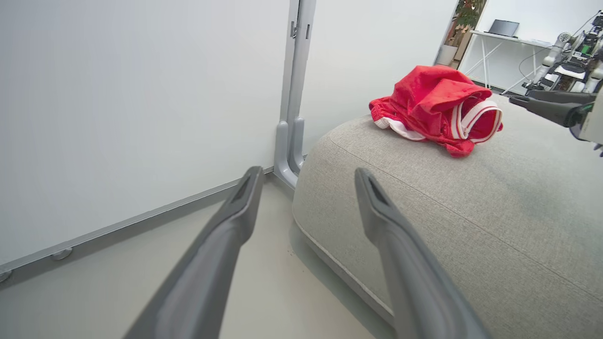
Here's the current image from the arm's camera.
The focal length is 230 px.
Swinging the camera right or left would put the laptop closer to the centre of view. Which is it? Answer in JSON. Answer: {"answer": "right"}
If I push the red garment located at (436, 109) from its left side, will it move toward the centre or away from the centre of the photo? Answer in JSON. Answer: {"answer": "away from the centre"}
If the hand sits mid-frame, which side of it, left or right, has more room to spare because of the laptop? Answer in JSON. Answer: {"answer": "left"}
